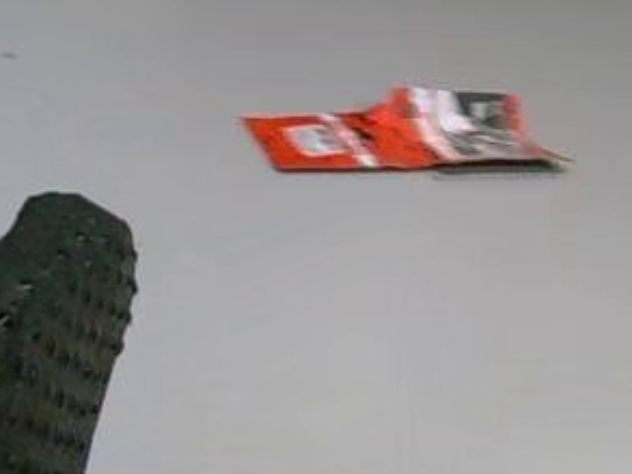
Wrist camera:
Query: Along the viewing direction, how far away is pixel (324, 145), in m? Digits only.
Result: 0.375
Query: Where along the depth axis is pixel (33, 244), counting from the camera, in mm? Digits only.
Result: 84
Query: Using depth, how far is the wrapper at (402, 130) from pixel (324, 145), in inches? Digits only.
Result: 1.9
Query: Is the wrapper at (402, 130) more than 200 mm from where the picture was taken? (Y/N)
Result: Y
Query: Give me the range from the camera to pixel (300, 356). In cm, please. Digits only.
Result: 25.9
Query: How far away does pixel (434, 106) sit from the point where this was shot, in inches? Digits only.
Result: 16.5
